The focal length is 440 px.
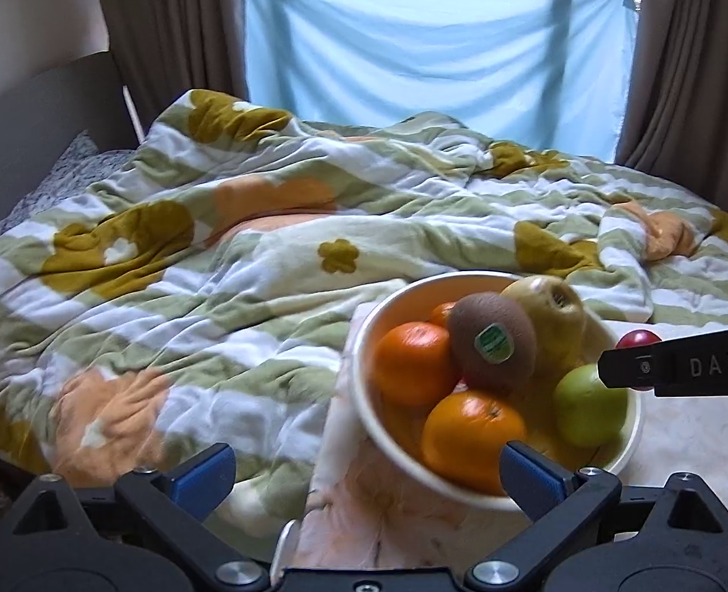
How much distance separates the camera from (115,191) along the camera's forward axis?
82.0 cm

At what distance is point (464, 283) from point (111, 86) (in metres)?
1.428

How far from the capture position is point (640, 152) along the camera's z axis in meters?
1.188

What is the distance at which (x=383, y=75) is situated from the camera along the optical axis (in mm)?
1338

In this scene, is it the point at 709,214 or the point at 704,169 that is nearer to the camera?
the point at 709,214

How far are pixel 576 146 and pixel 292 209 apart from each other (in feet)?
3.694

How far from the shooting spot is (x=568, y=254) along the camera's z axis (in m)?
0.684

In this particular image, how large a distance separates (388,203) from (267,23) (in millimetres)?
946

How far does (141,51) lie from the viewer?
3.743 feet

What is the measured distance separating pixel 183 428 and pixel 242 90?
117.1 cm

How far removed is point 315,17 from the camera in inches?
48.69

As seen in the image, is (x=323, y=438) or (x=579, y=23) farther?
(x=579, y=23)

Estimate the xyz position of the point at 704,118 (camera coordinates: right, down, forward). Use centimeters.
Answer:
(110.4, -63.1, 101.7)

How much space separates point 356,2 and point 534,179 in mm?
830

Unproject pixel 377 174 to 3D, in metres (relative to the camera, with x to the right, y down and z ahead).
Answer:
(0.027, -0.247, 0.860)

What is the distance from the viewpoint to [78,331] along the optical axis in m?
0.599

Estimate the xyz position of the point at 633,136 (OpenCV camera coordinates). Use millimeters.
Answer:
(891, -565, 1191)

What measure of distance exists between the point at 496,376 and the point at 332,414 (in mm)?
108

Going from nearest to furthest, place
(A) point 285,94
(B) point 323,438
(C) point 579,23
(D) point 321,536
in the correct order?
(D) point 321,536
(B) point 323,438
(C) point 579,23
(A) point 285,94

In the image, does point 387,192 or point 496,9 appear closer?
point 387,192

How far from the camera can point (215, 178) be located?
88.0 cm

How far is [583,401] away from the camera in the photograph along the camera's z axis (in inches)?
8.74

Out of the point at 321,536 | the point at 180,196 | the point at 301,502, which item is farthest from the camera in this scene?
the point at 180,196
